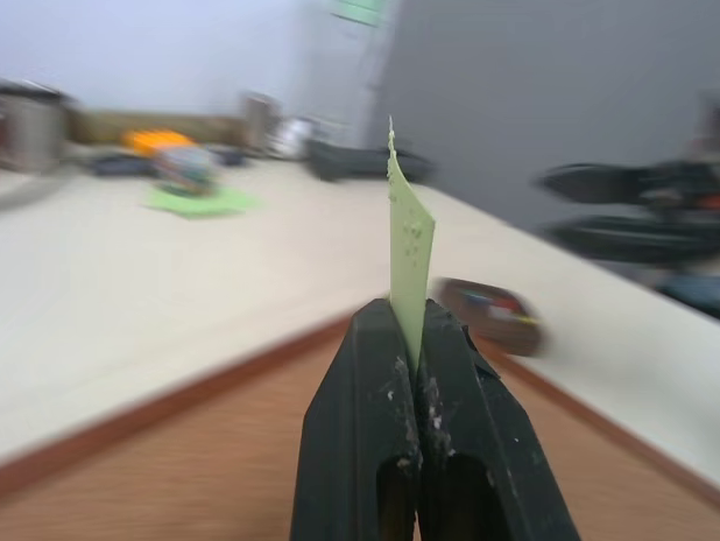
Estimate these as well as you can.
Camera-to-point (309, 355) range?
286 mm
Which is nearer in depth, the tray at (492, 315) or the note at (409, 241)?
the note
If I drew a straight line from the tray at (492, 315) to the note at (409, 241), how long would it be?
329 mm
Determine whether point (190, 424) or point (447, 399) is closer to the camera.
point (447, 399)
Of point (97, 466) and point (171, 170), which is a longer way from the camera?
point (171, 170)
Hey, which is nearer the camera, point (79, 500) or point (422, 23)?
point (79, 500)
